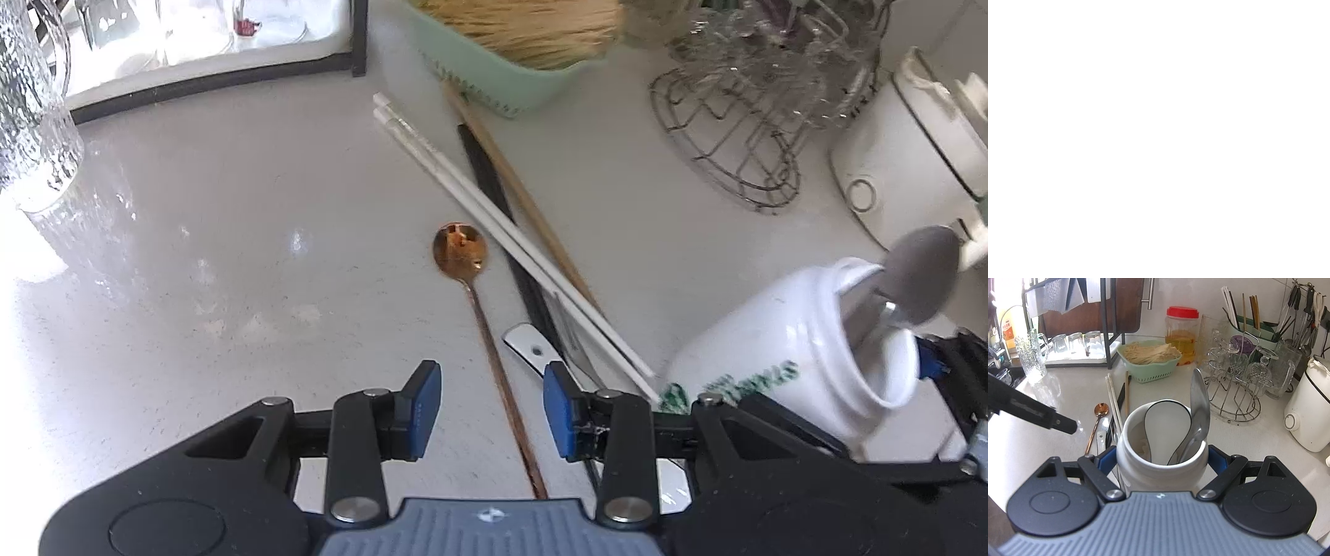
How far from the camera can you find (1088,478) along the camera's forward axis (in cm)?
6.7

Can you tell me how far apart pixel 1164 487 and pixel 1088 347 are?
1.556ft

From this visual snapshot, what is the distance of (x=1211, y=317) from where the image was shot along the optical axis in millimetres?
425

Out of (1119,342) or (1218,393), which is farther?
(1119,342)

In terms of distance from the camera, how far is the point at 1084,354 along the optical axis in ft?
1.44

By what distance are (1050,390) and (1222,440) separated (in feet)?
1.40

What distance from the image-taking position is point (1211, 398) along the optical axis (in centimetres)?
35.1

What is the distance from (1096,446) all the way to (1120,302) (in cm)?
39.6

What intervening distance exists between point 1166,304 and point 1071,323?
31.4 cm

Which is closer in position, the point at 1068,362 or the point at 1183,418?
the point at 1183,418

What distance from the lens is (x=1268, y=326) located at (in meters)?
0.37

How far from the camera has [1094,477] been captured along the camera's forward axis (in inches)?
2.62

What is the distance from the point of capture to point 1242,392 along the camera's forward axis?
373mm

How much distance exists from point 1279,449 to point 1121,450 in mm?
316

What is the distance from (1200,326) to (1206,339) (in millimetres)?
43

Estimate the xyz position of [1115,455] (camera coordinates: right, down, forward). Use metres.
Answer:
(-0.034, 0.034, 0.111)

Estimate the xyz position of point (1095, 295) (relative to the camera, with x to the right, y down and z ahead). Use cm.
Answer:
(-16.0, -27.7, 28.6)

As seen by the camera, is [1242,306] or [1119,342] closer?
[1242,306]

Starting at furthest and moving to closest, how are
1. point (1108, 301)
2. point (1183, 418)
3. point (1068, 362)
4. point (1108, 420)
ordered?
1. point (1068, 362)
2. point (1108, 301)
3. point (1108, 420)
4. point (1183, 418)

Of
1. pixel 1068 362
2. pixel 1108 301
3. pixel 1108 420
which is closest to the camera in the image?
pixel 1108 420

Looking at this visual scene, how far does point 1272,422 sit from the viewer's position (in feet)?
1.01

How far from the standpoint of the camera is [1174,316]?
1.225 ft

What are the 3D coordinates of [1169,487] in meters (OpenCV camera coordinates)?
(0.005, 0.051, 0.096)
